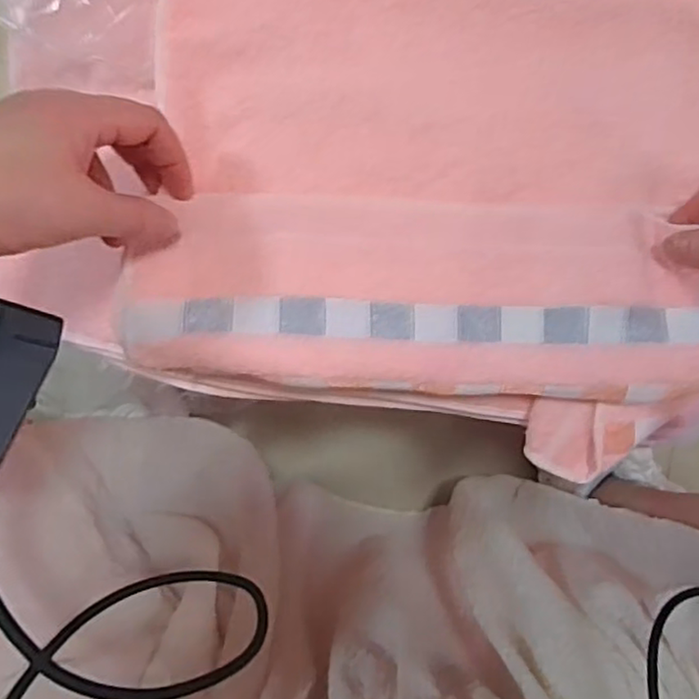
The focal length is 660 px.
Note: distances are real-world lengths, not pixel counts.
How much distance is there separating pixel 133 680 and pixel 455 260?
265 millimetres

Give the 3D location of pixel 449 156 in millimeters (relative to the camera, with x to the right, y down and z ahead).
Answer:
(58, -109, 371)

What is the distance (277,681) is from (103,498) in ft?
0.476

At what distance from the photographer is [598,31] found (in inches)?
14.33

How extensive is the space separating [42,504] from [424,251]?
232 millimetres

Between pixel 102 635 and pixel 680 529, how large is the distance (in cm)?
38.0

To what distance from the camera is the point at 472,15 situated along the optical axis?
365mm

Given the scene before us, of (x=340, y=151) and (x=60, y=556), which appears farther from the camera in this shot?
(x=340, y=151)

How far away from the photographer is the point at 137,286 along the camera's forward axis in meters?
0.357

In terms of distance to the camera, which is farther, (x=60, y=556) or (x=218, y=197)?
(x=218, y=197)

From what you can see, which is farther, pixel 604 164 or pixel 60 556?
pixel 604 164

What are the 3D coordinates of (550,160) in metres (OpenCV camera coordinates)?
(0.117, -0.109, 0.374)

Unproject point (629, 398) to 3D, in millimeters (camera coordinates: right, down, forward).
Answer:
(164, 28, 370)

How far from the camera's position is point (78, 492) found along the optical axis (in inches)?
14.00

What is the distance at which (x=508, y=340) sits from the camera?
363 mm

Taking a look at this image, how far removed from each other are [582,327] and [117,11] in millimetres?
303

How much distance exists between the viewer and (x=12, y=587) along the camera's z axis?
28.8cm

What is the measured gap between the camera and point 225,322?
1.185ft

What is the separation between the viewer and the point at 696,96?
370 mm

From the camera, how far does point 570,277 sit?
366mm

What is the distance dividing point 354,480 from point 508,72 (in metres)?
0.517
